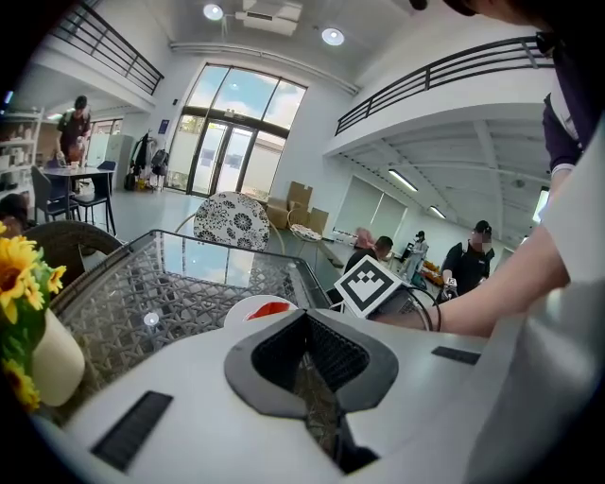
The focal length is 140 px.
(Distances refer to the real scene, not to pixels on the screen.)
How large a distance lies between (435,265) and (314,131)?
6.131 m

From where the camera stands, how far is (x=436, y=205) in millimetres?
4040

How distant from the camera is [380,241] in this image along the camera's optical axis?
4.780 ft

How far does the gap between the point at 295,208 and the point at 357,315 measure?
3641mm

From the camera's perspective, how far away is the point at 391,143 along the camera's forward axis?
2247mm

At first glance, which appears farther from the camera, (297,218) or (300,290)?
(297,218)

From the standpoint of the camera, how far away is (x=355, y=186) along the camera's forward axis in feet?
14.127

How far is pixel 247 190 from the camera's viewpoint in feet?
12.589

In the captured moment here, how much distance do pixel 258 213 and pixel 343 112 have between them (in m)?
4.658

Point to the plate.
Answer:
(249, 308)

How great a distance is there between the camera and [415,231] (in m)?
5.205

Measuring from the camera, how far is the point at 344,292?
0.176 metres

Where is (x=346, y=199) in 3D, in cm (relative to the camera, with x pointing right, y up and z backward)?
(135.2, 133.4, -440.4)

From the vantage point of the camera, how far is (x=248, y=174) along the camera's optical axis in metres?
3.686

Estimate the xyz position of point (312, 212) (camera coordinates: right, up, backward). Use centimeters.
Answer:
(24.2, 87.5, -423.1)

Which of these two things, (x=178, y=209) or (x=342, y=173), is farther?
(x=342, y=173)

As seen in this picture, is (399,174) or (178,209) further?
(399,174)

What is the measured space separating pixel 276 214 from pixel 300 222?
2.909ft
